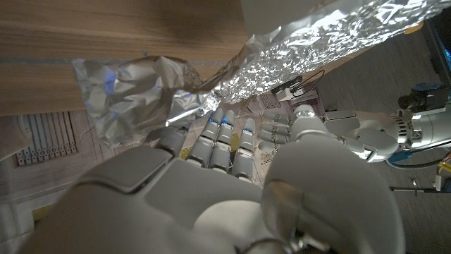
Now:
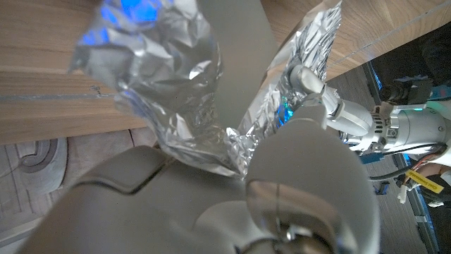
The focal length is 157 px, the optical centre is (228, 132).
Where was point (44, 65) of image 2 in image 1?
[110, 27]
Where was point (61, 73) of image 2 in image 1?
[121, 36]
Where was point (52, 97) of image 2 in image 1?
[115, 61]
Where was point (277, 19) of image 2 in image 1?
out of view
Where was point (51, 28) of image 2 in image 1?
out of view
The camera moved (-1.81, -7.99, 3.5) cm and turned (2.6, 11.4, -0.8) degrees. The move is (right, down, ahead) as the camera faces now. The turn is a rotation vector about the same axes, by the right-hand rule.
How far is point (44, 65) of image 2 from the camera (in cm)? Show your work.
Match in image 1: (110, 27)
Lens distortion: small, but non-square pixels can throw off triangulation
Depth by eye ≈ 19.7 cm
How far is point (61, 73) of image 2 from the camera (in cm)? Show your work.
Match in image 1: (121, 36)
Lens distortion: small, but non-square pixels can throw off triangulation
Depth by eye ≈ 21.8 cm
